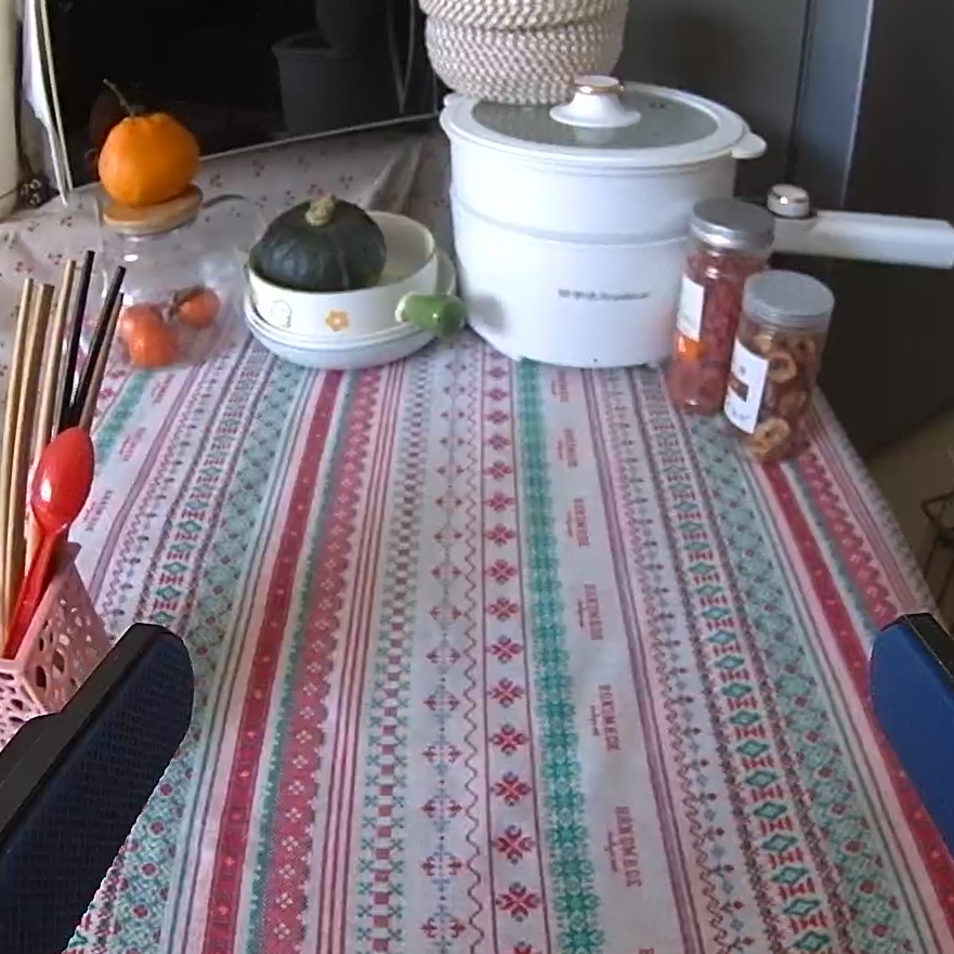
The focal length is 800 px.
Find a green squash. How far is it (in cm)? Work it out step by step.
Pixel: (321, 249)
Endpoints: (256, 244), (386, 244)
Apparent size = 386 - 256 = 130 px
True size ≈ 10.4 cm
Depth = focal length · true size / apparent size = 800 · 10.4 / 130 = 64.0 cm
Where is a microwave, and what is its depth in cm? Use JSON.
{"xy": [253, 22], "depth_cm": 65.3}
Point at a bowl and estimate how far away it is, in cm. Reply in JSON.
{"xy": [345, 303], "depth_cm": 57.0}
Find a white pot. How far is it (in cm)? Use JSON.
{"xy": [589, 217], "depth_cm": 53.9}
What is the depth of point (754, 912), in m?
0.272
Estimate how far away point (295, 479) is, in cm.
50.8
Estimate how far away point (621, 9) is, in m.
0.593
